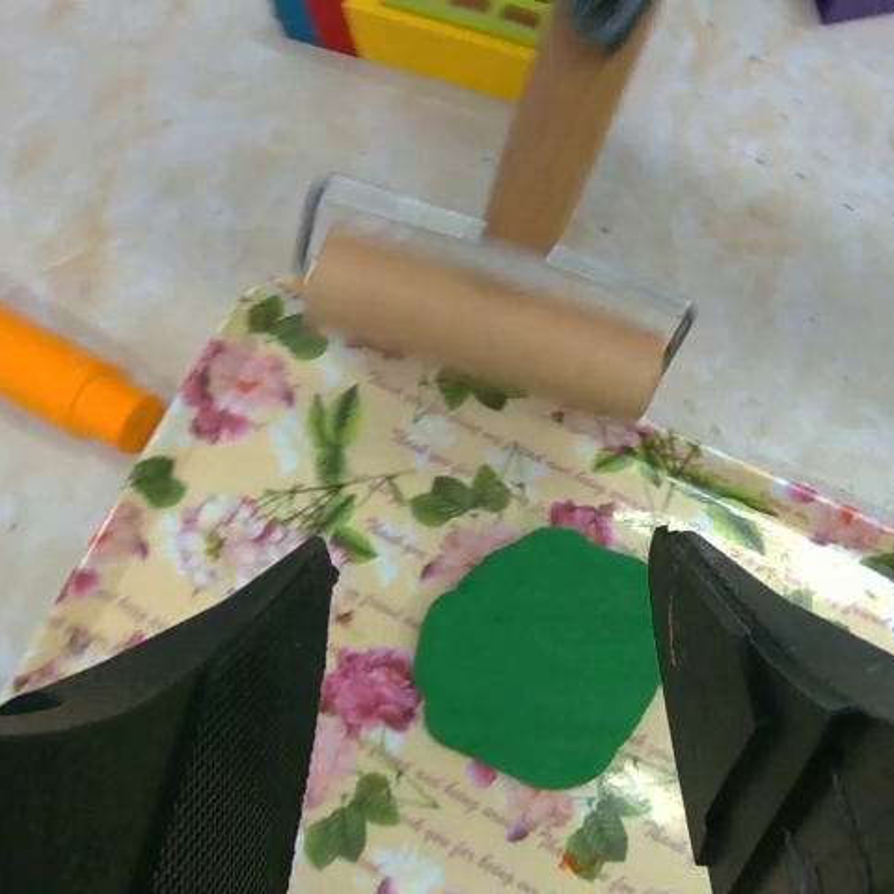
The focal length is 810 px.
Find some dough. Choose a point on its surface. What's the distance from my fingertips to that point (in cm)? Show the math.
Where the fingertips would meet: pixel (503, 552), depth: about 14.9 cm
Dough: pixel (539, 652), depth: about 28.1 cm
Ahead = object depth - fingertip depth = 28.1 - 14.9 = 13.2 cm
Right of the fingertips: about 1.3 cm
Down from the fingertips: about 5.2 cm
Distance = sqrt(ahead^2 + right^2 + down^2) = sqrt(13.2^2 + 1.3^2 + 5.2^2) = 14.2 cm
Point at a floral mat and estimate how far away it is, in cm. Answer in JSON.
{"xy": [259, 485], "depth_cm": 30.7}
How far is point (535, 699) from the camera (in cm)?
27.7
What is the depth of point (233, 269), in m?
0.338
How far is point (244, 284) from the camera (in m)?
0.335
